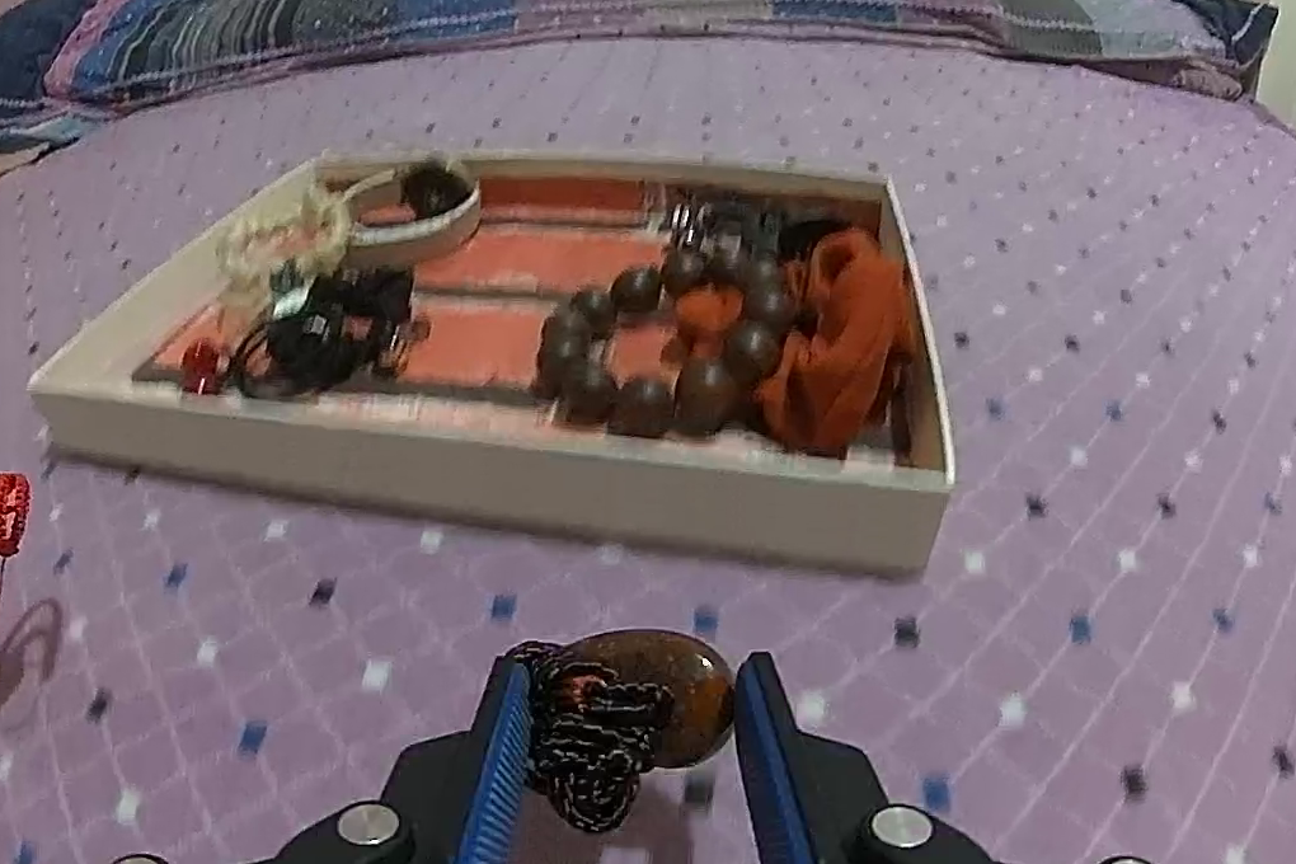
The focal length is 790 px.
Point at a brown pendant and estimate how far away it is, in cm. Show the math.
Pixel: (676, 661)
Opposite edges: (621, 630), (719, 747)
Span in the image = √((719 - 621)² + (747 - 630)²) = 153 px
Physical span ≈ 2.6 cm
Distance from the camera = focal length × physical span / span in the image = 790 × 2.6 / 153 = 13.4 cm
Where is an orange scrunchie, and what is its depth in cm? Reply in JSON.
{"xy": [831, 379], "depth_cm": 22.7}
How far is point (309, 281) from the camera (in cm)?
32.7
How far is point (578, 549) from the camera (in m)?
0.22
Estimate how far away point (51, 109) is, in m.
0.93
